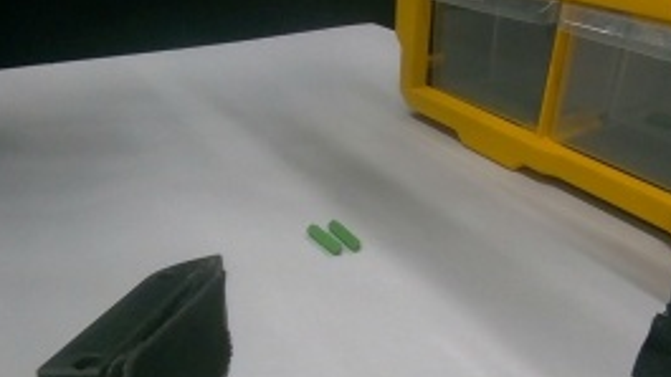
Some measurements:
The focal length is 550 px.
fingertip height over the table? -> Roughly 9.4 cm
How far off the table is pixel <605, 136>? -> Roughly 3.8 cm
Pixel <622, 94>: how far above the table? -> Roughly 6.3 cm
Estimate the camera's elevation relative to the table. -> Roughly 16.4 cm
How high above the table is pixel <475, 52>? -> Roughly 6.0 cm
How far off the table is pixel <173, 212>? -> Roughly 0.0 cm
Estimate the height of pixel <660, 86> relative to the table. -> Roughly 7.3 cm
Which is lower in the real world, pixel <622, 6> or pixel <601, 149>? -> Pixel <601, 149>
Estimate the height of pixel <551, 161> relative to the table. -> Roughly 1.6 cm
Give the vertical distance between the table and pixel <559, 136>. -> Roughly 2.8 cm
